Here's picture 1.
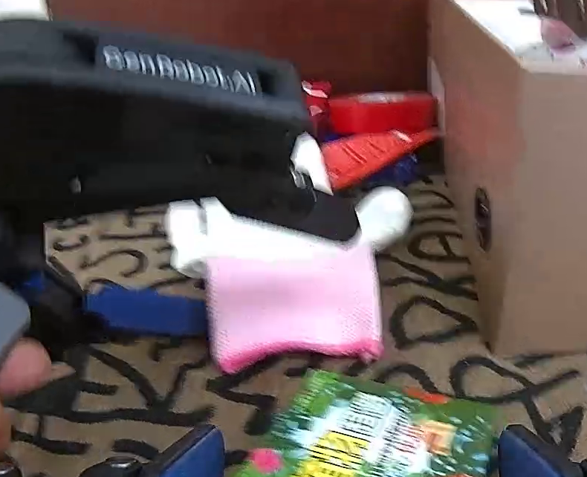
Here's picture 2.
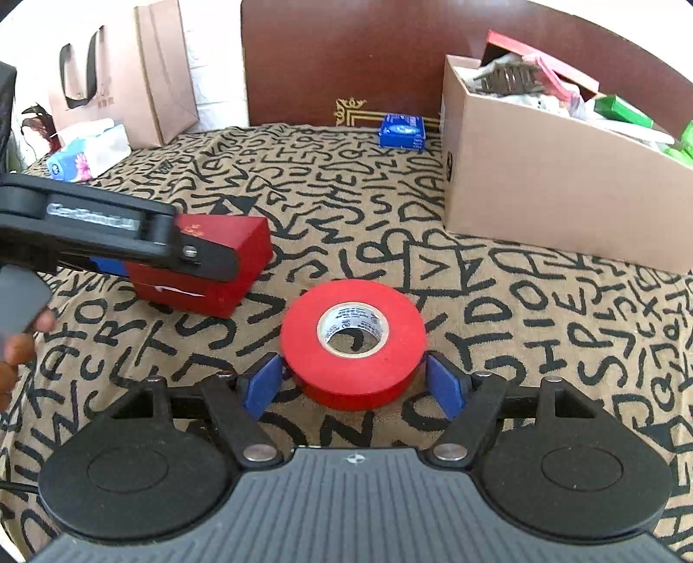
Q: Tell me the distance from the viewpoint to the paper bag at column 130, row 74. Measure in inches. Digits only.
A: 12.6
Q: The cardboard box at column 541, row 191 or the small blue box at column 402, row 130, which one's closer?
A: cardboard box
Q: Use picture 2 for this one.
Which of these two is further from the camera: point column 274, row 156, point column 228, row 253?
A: point column 274, row 156
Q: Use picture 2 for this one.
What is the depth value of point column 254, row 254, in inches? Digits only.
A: 7.6
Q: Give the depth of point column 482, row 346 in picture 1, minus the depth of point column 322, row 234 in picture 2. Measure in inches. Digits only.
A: -1.4
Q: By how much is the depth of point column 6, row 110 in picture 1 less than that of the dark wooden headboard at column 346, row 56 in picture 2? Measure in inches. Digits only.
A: 11.7
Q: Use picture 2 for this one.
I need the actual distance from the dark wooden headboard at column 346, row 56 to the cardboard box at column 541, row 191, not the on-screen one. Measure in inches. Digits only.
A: 13.8
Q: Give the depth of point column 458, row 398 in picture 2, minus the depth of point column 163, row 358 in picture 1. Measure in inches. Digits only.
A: -4.8
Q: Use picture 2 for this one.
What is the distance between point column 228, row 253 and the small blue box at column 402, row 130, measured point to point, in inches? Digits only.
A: 12.0
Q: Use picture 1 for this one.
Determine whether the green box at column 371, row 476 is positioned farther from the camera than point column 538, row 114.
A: no
